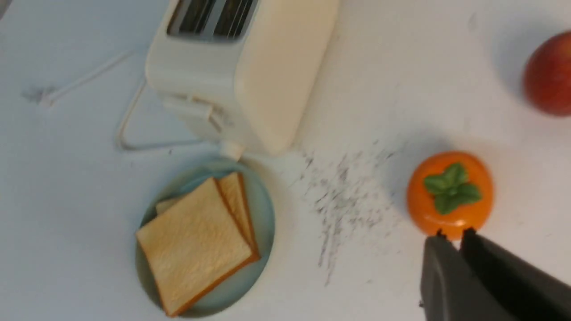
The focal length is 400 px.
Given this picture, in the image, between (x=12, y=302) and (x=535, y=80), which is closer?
(x=535, y=80)

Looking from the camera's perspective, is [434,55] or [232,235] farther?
[434,55]

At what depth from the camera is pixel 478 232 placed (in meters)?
0.425

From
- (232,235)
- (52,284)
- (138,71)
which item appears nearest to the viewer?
(232,235)

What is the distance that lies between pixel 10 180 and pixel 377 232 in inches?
23.69

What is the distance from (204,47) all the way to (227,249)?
226mm

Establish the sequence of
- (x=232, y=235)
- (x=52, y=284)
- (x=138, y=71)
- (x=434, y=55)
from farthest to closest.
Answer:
(x=138, y=71), (x=52, y=284), (x=434, y=55), (x=232, y=235)

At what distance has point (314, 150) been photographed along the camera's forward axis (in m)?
0.519

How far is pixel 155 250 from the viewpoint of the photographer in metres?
0.498

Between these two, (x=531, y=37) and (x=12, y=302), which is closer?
(x=531, y=37)

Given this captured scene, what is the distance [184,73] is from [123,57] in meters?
0.357

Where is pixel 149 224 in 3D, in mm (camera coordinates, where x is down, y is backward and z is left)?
(72, -514, 183)

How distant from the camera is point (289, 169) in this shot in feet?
1.705

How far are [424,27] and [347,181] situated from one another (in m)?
0.229

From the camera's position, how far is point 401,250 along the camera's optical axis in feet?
1.453

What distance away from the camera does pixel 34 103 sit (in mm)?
721

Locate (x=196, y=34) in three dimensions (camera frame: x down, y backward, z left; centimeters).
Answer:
(-13.9, -42.1, 10.2)

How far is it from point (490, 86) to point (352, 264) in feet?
0.860

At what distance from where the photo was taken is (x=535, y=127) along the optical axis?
17.50 inches

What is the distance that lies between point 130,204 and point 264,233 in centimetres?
21.4

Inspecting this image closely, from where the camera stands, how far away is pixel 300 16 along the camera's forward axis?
44.8 cm

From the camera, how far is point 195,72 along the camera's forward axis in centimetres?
39.6

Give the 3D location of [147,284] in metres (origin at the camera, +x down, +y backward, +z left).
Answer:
(0.144, -0.504, 0.182)
